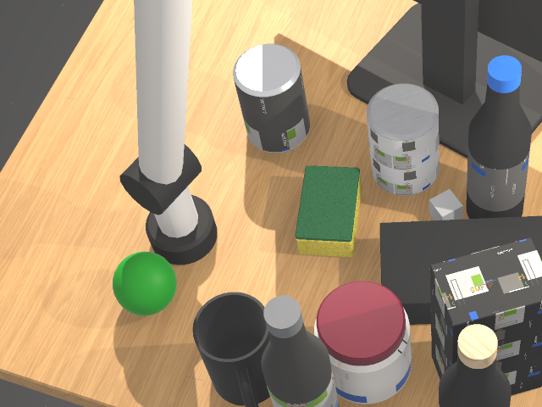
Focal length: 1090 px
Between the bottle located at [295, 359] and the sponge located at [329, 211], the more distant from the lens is the sponge.
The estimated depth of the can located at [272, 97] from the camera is 45.6 in.
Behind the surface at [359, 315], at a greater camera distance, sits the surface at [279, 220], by 7.4 in.
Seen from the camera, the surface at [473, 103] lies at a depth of 48.6 in.
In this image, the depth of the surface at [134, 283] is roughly 43.4 in.
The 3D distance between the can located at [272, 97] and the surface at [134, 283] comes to 9.7 in.
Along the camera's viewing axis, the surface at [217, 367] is 39.9 in out.
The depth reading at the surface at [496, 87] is 38.6 in.
